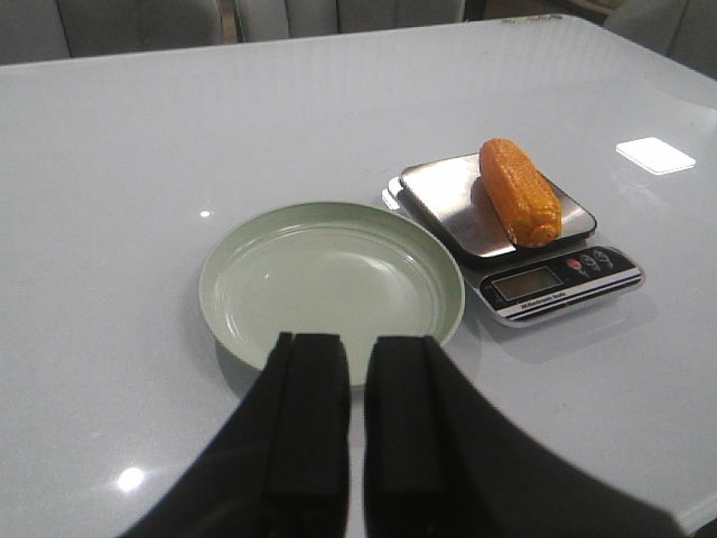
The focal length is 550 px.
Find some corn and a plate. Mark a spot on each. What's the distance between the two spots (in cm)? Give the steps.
Corn: pixel (527, 204), depth ~ 42.2 cm
Plate: pixel (354, 271), depth ~ 45.1 cm
Offset across the image ~ 14.3 cm
Depth offset = 45.1 - 42.2 = 2.9 cm
Distance = sqrt(offset across the image**2 + depth offset**2) = sqrt(14.3**2 + 2.9**2) = 14.6 cm
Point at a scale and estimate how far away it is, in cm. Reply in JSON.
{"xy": [529, 286], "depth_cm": 42.6}
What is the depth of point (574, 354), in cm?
40.9
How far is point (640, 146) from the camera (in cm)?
67.3
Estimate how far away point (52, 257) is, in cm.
45.8
